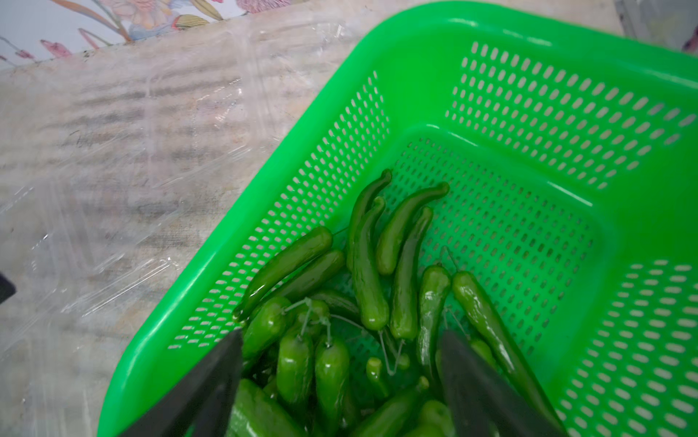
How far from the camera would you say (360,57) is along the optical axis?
18.6 centimetres

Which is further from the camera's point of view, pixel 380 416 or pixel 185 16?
pixel 185 16

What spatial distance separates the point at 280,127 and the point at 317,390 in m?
0.27

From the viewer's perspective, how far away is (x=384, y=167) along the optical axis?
25.3cm

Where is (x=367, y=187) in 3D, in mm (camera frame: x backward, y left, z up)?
(-226, -25, 19)

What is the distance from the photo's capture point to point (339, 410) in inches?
5.93

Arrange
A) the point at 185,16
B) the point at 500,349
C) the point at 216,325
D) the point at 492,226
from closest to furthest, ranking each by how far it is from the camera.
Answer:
1. the point at 500,349
2. the point at 216,325
3. the point at 492,226
4. the point at 185,16

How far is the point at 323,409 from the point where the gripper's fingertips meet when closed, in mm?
83

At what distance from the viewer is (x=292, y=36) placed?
0.35 m

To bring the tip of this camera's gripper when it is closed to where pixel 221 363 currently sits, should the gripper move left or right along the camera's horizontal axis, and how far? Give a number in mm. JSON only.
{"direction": "left", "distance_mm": 42}

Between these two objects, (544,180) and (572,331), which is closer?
(572,331)

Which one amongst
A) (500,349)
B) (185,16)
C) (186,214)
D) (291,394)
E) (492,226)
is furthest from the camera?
(185,16)

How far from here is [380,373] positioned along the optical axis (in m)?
0.17

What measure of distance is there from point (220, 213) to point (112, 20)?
1.310 ft

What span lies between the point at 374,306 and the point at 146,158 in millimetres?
377

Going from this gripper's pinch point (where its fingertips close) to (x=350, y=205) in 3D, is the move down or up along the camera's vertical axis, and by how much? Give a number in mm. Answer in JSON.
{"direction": "up", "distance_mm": 54}

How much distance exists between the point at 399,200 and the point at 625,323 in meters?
0.17

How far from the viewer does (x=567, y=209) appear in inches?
8.01

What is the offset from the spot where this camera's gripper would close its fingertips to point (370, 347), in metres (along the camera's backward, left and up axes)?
(-0.106, -0.024, -0.056)

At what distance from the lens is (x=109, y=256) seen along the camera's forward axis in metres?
0.32

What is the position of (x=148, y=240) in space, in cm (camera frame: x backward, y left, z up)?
(-30.8, 24.3, -3.6)

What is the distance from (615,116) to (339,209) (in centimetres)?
20.6

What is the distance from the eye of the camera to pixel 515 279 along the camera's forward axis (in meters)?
0.20

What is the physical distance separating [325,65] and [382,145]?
0.15 m

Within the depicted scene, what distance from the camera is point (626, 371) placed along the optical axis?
0.14 m

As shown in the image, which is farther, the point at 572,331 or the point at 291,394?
the point at 572,331

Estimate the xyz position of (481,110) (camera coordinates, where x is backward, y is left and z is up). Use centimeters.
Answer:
(-21.2, -12.3, 8.0)
